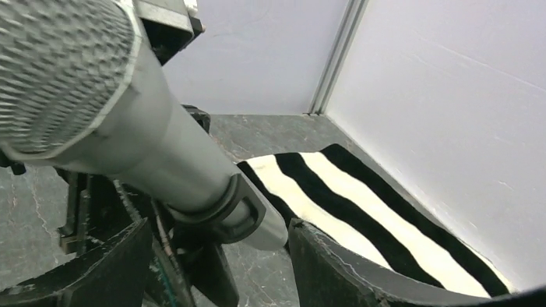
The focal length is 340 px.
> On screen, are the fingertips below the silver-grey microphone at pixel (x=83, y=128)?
yes
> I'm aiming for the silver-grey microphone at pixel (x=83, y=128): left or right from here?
left
